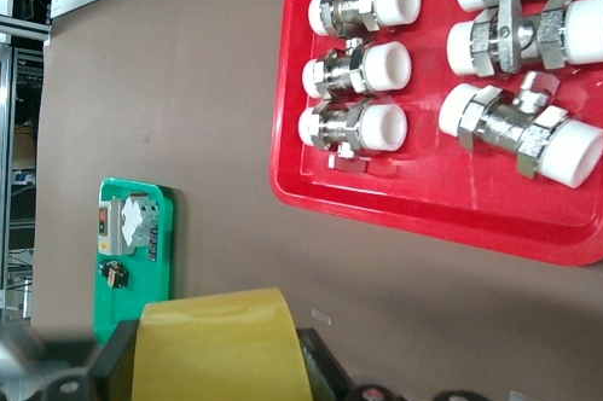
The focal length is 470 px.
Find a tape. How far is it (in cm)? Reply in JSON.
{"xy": [220, 379], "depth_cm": 12.9}
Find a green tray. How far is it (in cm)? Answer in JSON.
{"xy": [148, 266], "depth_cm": 80.8}
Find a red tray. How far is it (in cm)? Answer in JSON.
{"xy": [435, 190], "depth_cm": 40.1}
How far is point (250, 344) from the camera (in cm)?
13.6
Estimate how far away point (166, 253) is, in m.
0.74
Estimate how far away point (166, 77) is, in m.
0.78
